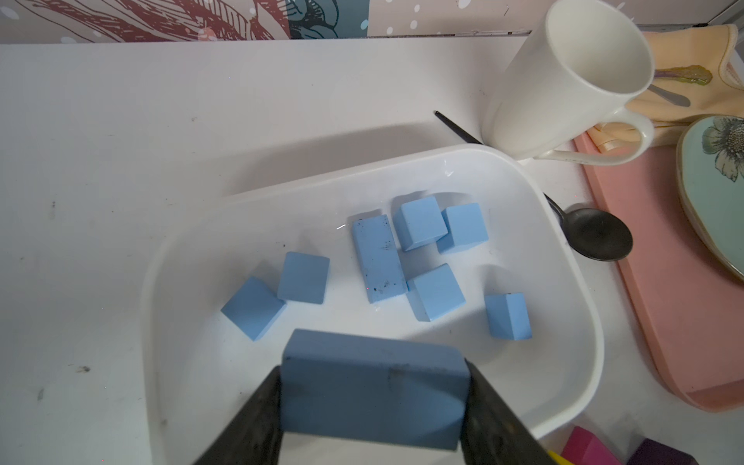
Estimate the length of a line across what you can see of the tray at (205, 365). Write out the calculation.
True span ≈ 25.0 cm
Edges: (142, 319), (585, 284)
Apparent span = √((585 − 142)² + (319 − 284)²) = 444 px
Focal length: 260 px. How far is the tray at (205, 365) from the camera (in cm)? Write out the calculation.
Depth = focal length × true span / apparent span = 260 × 25.0 / 444 = 14.6 cm
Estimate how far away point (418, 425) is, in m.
0.084
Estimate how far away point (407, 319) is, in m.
0.206
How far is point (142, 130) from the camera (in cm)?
21.9
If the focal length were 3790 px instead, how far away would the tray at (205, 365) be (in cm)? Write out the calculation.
Depth = focal length × true span / apparent span = 3790 × 25.0 / 444 = 213.4 cm
